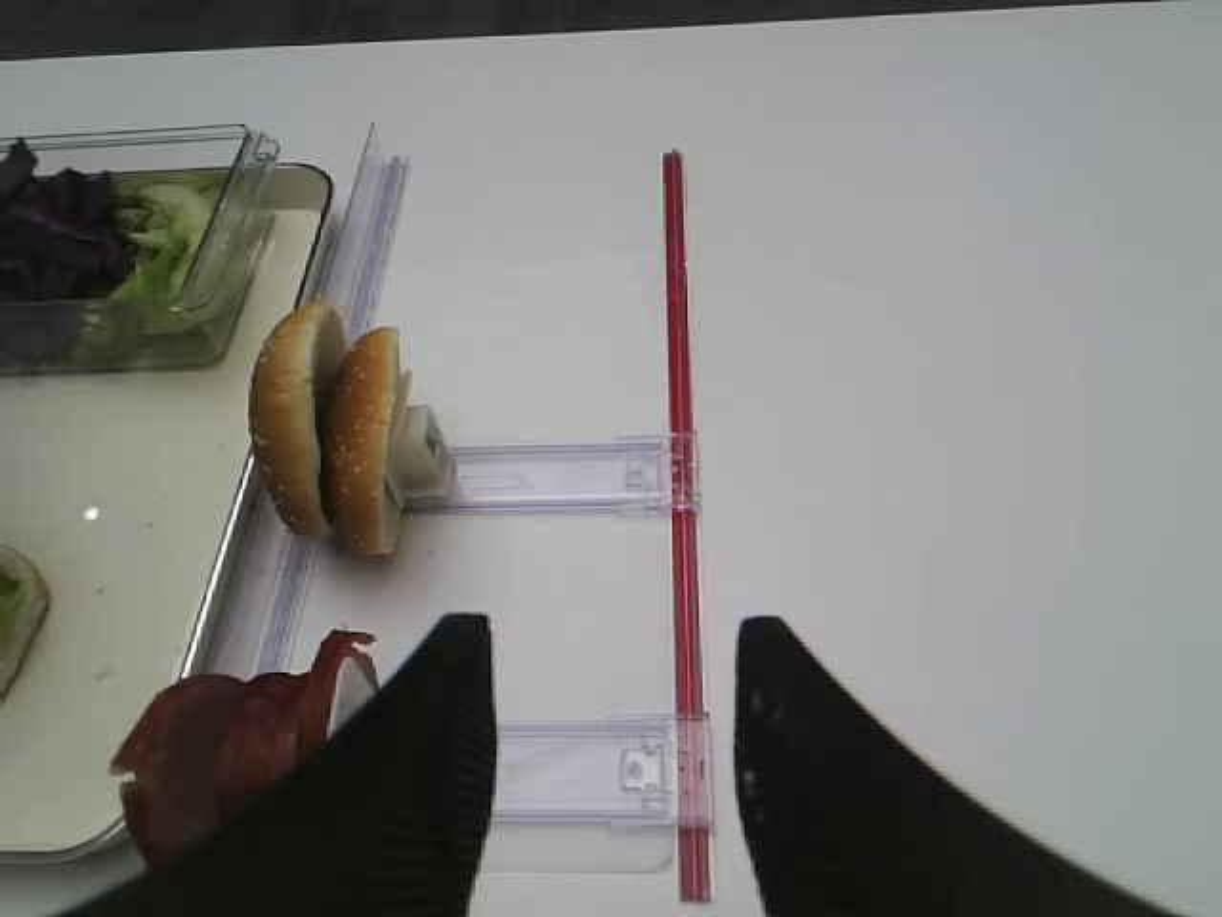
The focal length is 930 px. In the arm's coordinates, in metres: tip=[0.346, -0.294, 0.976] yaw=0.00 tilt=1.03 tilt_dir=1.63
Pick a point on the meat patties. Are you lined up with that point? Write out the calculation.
Meat patties: pixel (239, 747)
Spot straight below the gripper: below the image
Error right in the image ≈ -0.119 m
Error up in the image ≈ 0.036 m
Image right, in the arm's axes = (cos(yaw), sin(yaw)) = (cos(0.00), sin(0.00)) = (1.000, 0.000)
Image up, in the arm's axes = (-sin(yaw), cos(yaw)) = (0.000, 1.000)
Move = error right · image right + error up · image up = -0.119 · (1.000, 0.000) + 0.036 · (0.000, 1.000) = (-0.119, 0.036) m
Goal = tip + move = (0.346, -0.294) + (-0.119, 0.036) = (0.227, -0.258) m
Distance to move = √((-0.119)² + 0.036²) = 0.124 m
Lined up (within 0.02 m)? 0.124 ≥ 0.02, so no
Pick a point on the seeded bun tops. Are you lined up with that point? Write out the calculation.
Seeded bun tops: pixel (329, 457)
Spot straight below the gripper: below the image
Error right in the image ≈ -0.117 m
Error up in the image ≈ 0.143 m
Image right, in the arm's axes = (cos(yaw), sin(yaw)) = (cos(0.00), sin(0.00)) = (1.000, 0.000)
Image up, in the arm's axes = (-sin(yaw), cos(yaw)) = (0.000, 1.000)
Move = error right · image right + error up · image up = -0.117 · (1.000, 0.000) + 0.143 · (0.000, 1.000) = (-0.117, 0.143) m
Goal = tip + move = (0.346, -0.294) + (-0.117, 0.143) = (0.229, -0.151) m
Distance to move = √((-0.117)² + 0.143²) = 0.185 m
Lined up (within 0.02 m)? 0.185 ≥ 0.02, so no
